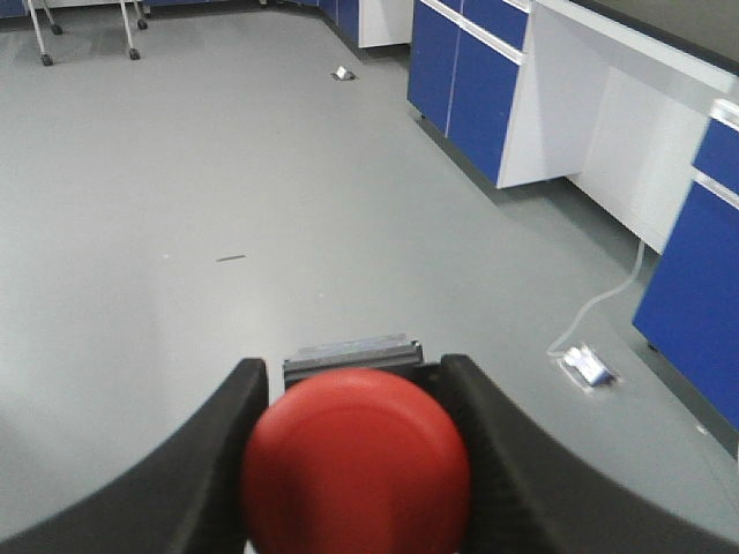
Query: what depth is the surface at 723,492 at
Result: 1.21 meters
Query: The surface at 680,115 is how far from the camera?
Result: 1.63 meters
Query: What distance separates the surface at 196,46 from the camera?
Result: 3.27 meters
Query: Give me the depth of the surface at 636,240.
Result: 1.86 meters
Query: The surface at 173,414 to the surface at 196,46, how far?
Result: 2.53 meters
